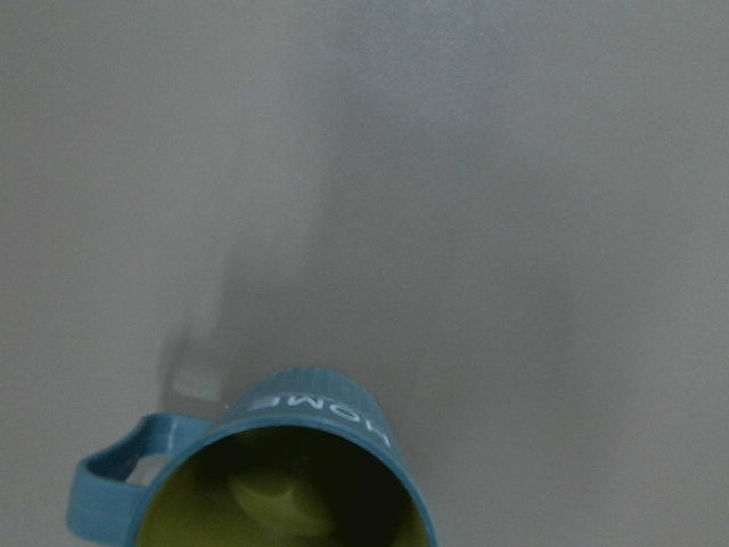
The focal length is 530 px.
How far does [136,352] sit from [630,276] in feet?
0.750

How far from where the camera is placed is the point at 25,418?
0.228 m

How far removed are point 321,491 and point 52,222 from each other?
6.49 inches

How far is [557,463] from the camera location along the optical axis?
0.244 metres

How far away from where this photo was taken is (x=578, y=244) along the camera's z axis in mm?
246

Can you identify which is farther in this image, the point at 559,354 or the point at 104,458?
the point at 559,354

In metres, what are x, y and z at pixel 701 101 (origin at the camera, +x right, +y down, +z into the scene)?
(0.160, -0.081, 0.251)

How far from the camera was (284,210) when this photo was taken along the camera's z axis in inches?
9.33

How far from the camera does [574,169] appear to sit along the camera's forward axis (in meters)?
0.246

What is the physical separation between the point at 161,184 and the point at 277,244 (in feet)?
0.189

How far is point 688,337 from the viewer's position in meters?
0.250

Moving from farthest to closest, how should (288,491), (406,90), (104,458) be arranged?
(406,90) → (288,491) → (104,458)

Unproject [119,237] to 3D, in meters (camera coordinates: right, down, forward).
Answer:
(-0.109, -0.015, 0.232)

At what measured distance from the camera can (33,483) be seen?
0.228 meters

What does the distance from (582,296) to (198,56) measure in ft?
0.677

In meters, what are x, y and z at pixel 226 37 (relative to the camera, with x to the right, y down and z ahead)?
(-0.063, -0.105, 0.236)

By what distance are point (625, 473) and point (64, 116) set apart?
302 mm

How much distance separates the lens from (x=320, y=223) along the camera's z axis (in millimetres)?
238

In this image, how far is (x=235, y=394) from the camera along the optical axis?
23.4 centimetres

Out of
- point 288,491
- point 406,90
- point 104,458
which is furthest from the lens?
point 406,90

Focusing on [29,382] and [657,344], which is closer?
[29,382]

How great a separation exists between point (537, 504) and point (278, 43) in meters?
0.241
